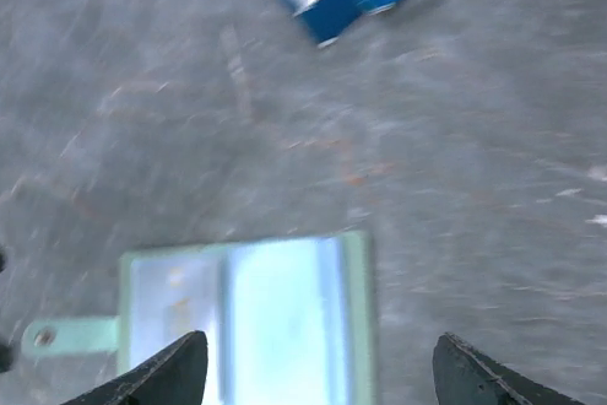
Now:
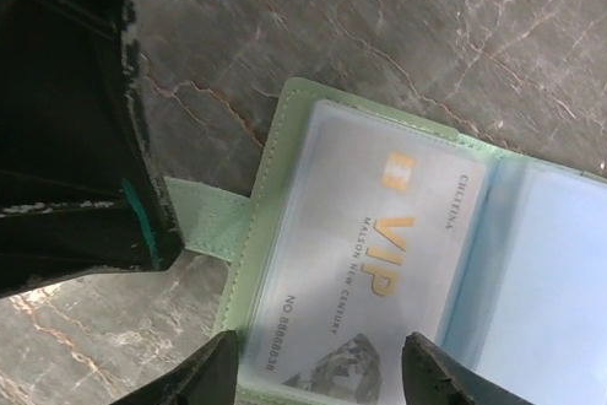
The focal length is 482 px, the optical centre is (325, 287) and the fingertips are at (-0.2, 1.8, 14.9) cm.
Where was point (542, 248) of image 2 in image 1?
[255, 288]
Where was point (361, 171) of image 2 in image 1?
[158, 284]
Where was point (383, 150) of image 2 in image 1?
[166, 270]
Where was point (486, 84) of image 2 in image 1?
[217, 214]
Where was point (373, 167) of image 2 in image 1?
[163, 280]
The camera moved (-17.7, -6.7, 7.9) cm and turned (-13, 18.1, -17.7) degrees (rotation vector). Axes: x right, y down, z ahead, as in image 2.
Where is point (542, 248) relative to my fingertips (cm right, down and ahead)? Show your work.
Match in image 1: (255, 288)
Lens distortion: small
Corrected for the turn = (255, 288) rotated by (13, -18.1, 17.7) degrees = (105, 121)
Parallax in x = 105 - 542 = -437 px
Pixels from centre = 105 - 325 = -220 px
Depth = (focal length * move right - pixels from centre * move ahead) / parallax = (482 * (-17.7) - (-220) * 7.9) / (-437) = (-8531.4 - (-1738)) / (-437) = -6793.4 / (-437) = 15.5 cm
Right of the camera = (x - centre x) * depth / focal length = (542 - 325) * 15.5 / 482 = 7.0 cm
Down from the camera = (y - centre y) * depth / focal length = (248 - 287) * 15.5 / 482 = -1.3 cm
From the fingertips = (right, down, depth) - fingertips = (7.0, -1.3, 15.5) - (-0.2, 1.8, 14.9) = (7.2, -3.1, 0.6) cm
If I closed now, would that point be between the fingertips? no
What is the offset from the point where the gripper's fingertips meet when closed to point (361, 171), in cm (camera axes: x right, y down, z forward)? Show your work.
Match in image 1: (158, 284)
Lens distortion: small
Corrected for the turn = (158, 284) rotated by (13, -18.1, 17.7) degrees = (-21, 71)
Parallax in x = -21 - 361 = -382 px
Pixels from centre = -21 - 325 = -346 px
Depth = (focal length * move right - pixels from centre * move ahead) / parallax = (482 * (-17.7) - (-346) * 7.9) / (-382) = (-8531.4 - (-2733.4)) / (-382) = -5798 / (-382) = 15.2 cm
Right of the camera = (x - centre x) * depth / focal length = (361 - 325) * 15.2 / 482 = 1.1 cm
Down from the camera = (y - centre y) * depth / focal length = (171 - 287) * 15.2 / 482 = -3.7 cm
From the fingertips = (right, down, depth) - fingertips = (1.1, -3.7, 15.2) - (-0.2, 1.8, 14.9) = (1.3, -5.5, 0.3) cm
If I closed now, would that point be between the fingertips? no
